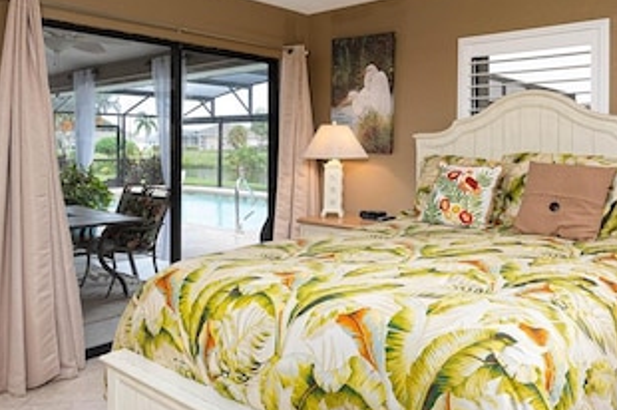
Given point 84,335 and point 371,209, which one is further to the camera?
point 371,209

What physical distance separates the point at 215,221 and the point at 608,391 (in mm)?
3352

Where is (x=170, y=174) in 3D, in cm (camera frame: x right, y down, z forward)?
(-94, -23, 401)

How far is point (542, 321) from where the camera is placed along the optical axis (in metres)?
1.37

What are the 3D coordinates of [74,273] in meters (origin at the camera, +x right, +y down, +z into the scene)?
(-1.32, 0.37, 3.42)

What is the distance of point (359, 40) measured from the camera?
4.28 m

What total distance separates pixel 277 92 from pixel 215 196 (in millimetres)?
1000

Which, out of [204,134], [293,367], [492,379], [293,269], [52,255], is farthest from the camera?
[204,134]

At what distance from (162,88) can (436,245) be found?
7.94 ft

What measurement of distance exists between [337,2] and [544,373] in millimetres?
3675

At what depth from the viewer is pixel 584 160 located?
9.33ft

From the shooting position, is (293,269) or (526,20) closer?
(293,269)

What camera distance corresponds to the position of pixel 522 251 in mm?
2187

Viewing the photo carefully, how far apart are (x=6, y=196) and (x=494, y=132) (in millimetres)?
2813

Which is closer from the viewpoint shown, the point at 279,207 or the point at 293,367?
the point at 293,367

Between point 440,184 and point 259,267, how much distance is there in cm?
157

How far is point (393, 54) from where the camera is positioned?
4072mm

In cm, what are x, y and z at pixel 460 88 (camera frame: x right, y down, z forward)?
(106, -81, 371)

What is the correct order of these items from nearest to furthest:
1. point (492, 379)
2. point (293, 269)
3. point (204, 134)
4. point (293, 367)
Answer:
point (492, 379), point (293, 367), point (293, 269), point (204, 134)

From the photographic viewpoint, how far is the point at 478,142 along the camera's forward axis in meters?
3.52

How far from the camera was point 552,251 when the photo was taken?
2.19m

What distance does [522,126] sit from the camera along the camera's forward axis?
3.32m

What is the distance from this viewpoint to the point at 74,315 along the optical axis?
339 centimetres
